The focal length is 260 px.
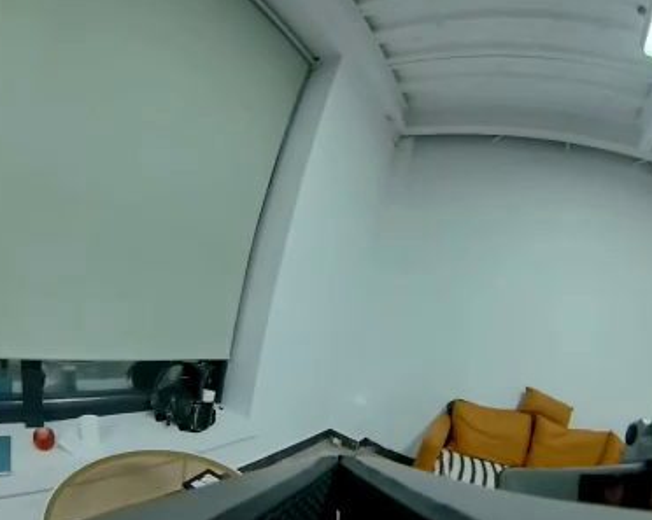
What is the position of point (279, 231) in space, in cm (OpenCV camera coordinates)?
(-23.3, -14.5, 136.1)

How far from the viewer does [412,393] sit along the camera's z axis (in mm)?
1703

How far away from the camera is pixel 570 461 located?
0.89 meters

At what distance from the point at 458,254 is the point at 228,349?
166.8 cm

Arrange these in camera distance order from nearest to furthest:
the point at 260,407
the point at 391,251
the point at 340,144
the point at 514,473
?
the point at 514,473 < the point at 260,407 < the point at 340,144 < the point at 391,251

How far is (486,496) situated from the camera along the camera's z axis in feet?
0.16

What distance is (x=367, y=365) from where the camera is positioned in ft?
6.32

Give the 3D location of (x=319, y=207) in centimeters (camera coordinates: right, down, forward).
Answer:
(-3.5, -29.5, 151.5)

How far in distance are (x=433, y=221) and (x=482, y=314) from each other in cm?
80.0

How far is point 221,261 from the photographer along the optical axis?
1.25 m

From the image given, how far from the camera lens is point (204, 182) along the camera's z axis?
114.4 centimetres

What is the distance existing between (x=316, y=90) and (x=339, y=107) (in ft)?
0.56

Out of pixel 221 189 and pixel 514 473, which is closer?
pixel 514 473

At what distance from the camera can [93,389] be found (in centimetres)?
91.9

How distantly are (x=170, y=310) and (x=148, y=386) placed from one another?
0.47 metres

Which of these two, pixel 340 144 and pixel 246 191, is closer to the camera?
pixel 246 191

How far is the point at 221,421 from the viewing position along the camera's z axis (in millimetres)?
1090

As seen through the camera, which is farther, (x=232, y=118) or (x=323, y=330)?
(x=323, y=330)

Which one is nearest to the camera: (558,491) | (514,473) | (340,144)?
(558,491)

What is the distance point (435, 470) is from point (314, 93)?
2.18 meters

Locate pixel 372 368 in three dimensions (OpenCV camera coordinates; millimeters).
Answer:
(360, 829, 1897)

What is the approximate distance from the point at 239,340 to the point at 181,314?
352 millimetres

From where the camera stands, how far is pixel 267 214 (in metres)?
1.44
